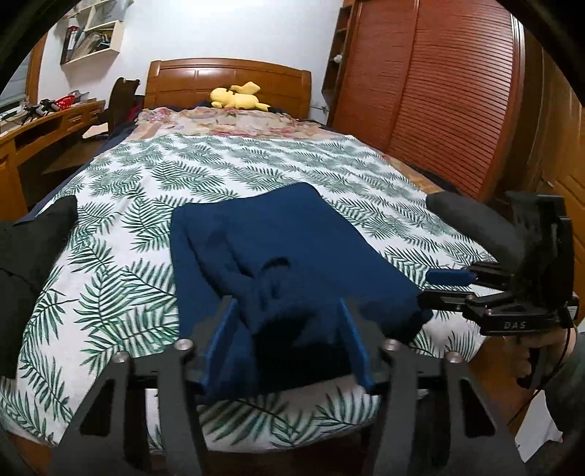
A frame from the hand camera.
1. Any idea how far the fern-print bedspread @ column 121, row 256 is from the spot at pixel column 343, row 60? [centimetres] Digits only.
193.4
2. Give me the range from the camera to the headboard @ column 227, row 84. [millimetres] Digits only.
1406
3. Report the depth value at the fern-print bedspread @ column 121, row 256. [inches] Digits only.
9.6
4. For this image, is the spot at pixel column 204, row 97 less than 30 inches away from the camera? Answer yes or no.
No
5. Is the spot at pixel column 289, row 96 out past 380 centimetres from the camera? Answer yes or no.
No
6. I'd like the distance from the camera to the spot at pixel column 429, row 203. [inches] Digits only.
23.7
